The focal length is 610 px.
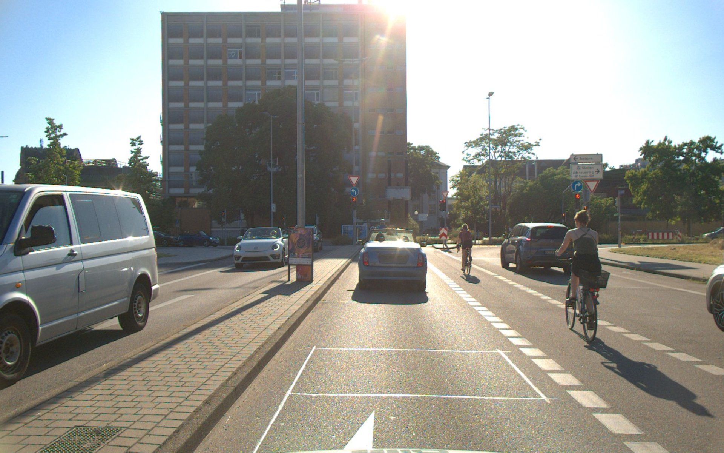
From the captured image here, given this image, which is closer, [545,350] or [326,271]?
[545,350]

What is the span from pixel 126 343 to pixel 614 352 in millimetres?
6060

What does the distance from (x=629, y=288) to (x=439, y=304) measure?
20.9 ft

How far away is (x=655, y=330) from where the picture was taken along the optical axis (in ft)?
30.1

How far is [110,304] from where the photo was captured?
7.80m

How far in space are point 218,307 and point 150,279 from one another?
1.82 m

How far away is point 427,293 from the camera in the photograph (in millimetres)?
13810

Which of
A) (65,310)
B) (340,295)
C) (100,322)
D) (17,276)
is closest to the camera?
(17,276)

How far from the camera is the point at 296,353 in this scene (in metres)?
7.29

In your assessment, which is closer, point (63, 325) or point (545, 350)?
point (63, 325)

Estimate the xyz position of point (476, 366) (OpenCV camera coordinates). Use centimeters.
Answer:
(118, 149, 664)

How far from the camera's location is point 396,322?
961 cm

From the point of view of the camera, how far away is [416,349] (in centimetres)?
747

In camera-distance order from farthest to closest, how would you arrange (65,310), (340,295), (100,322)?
(340,295), (100,322), (65,310)

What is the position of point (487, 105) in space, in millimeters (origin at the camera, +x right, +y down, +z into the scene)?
(10482, -9790, 53344)

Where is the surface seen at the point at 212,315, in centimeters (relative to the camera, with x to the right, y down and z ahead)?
(-234, 132, 917)

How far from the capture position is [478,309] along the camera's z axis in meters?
11.3

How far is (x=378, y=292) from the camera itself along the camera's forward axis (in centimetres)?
1374

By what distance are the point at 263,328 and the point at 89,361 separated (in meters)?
2.21

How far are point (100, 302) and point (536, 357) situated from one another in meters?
5.33

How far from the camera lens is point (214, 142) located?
79.4 metres

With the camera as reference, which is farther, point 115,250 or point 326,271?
point 326,271

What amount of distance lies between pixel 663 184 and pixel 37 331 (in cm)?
7532
